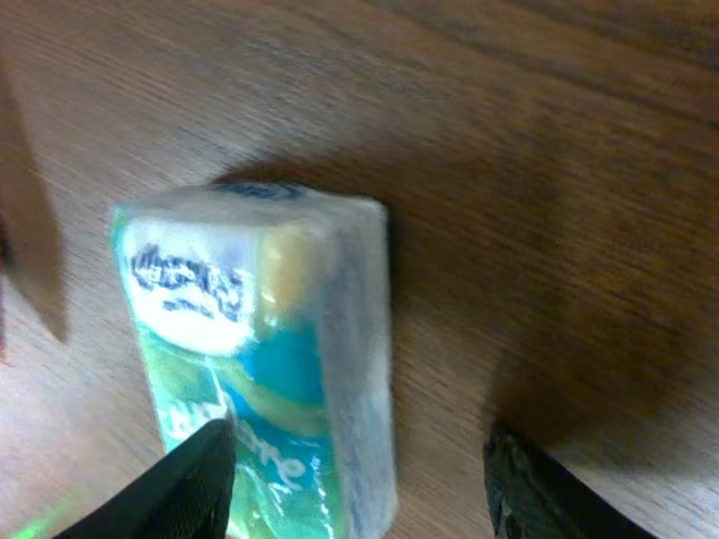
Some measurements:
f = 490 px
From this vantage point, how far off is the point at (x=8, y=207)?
About 17 cm.

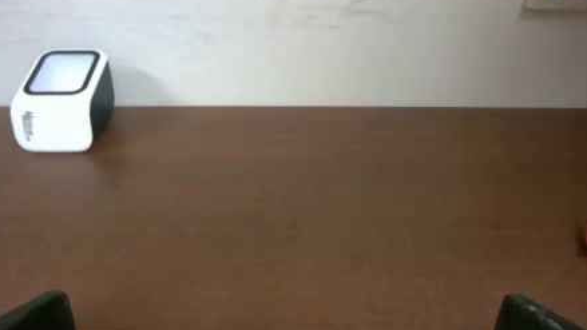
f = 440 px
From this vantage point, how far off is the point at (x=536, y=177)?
About 48 cm.

